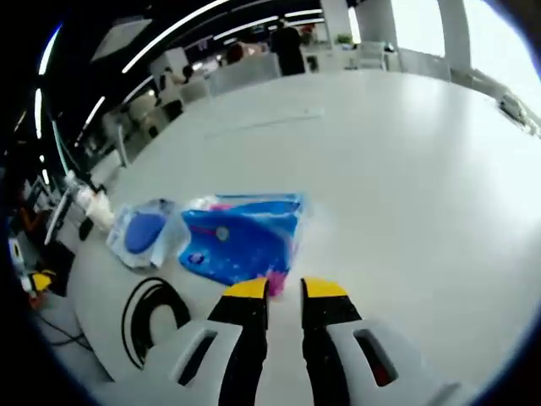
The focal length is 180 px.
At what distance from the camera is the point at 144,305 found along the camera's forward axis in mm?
139

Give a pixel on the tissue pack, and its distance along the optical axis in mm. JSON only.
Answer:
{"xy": [242, 237], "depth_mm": 167}

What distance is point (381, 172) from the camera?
195 mm

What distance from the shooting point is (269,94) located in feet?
1.815

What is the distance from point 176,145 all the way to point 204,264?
0.430 m

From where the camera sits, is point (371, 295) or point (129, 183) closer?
point (371, 295)

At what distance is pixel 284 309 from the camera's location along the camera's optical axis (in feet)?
0.408

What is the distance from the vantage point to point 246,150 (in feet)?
0.999

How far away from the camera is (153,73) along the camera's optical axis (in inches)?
92.84

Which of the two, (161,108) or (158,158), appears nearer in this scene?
(158,158)

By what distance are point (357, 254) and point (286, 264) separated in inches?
2.45

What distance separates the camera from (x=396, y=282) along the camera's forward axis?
112mm

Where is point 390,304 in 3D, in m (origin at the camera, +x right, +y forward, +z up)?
(0.087, 0.102, -0.082)

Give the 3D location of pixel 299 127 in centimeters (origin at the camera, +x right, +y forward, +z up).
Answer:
(3.8, 31.7, 13.4)

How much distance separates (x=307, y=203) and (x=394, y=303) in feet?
0.438

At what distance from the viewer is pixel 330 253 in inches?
5.84

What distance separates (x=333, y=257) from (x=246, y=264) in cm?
7.9

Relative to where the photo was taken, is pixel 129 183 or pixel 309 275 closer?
pixel 309 275

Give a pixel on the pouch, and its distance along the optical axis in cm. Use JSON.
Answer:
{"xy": [144, 235], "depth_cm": 21.0}
